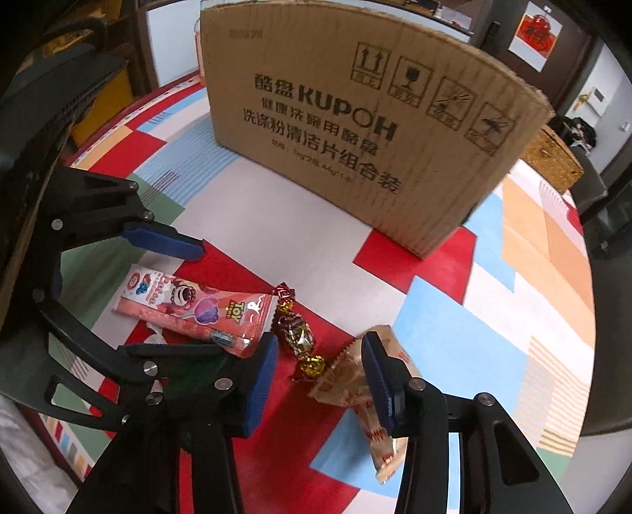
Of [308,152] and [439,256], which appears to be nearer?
[308,152]

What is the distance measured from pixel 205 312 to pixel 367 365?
91mm

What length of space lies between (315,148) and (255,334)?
125 mm

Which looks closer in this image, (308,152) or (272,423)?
(272,423)

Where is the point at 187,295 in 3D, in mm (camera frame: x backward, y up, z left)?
(-131, -14, 80)

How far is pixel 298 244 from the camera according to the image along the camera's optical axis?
0.18 m

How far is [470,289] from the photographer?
17.9cm

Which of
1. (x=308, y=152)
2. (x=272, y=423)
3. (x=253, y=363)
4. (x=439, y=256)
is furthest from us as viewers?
(x=439, y=256)

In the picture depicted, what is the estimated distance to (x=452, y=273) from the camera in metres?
0.18

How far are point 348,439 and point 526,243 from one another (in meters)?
0.29

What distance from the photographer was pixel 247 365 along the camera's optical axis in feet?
0.28

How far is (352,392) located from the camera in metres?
0.11

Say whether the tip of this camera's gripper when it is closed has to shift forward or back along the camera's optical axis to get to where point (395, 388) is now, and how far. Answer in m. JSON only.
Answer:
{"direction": "back", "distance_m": 0.056}

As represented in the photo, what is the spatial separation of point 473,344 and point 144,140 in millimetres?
414

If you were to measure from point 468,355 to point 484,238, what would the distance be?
0.12 m

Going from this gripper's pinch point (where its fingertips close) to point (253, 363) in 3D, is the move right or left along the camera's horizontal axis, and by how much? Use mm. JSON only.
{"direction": "left", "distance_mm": 27}

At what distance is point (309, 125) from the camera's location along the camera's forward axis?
0.451 feet

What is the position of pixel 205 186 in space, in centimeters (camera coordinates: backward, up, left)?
(-19.0, 7.6, 10.1)

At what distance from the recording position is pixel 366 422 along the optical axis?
0.10 m

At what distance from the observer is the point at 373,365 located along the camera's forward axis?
9.2cm

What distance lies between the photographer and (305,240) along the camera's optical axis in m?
0.18

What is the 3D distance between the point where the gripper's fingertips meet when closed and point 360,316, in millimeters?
41

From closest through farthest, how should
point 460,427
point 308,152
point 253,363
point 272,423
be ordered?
point 460,427 < point 253,363 < point 272,423 < point 308,152

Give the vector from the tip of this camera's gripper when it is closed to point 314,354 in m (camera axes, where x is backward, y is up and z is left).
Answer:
(-0.016, -0.014, 0.004)

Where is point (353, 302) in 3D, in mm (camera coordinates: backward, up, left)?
(-163, -20, -23)

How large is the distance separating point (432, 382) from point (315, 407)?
8.2cm

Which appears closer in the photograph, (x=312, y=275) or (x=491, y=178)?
(x=491, y=178)
